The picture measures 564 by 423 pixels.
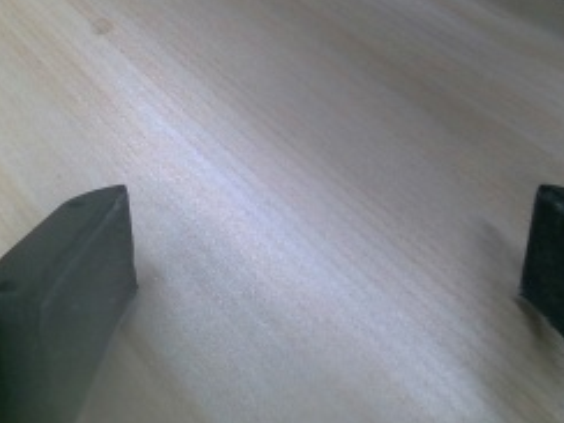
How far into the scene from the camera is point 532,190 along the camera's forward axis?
111mm

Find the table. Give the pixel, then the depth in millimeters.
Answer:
(257, 82), 126 millimeters

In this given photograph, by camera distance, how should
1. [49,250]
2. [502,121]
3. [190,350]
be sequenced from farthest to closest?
[502,121] → [190,350] → [49,250]

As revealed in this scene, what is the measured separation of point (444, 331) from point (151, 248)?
0.062m

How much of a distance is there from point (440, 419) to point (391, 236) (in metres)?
0.036

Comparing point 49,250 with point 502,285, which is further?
point 502,285

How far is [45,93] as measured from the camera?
127 millimetres

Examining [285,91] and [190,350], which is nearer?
[190,350]

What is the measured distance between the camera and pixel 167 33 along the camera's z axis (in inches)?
5.28

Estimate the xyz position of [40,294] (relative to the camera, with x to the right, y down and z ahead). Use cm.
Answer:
(-2.9, 1.0, 6.1)

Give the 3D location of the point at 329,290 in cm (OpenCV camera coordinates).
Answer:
(1.0, 1.6, 10.3)

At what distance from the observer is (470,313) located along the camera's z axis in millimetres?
100

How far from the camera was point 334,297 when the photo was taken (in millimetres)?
102

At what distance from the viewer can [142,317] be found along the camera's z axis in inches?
4.00

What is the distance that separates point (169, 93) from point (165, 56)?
13mm

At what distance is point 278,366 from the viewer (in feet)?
0.318

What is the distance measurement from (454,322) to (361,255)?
0.022 metres

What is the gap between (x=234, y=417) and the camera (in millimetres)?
93
